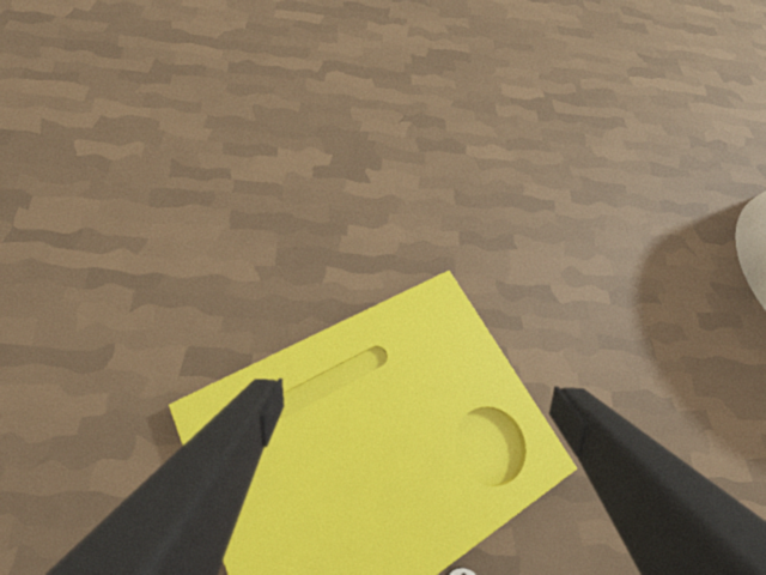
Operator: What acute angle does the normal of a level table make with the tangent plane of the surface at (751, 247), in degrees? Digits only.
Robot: 1
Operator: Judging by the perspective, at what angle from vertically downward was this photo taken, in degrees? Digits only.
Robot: 24
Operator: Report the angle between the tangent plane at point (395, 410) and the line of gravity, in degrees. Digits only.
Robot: 90
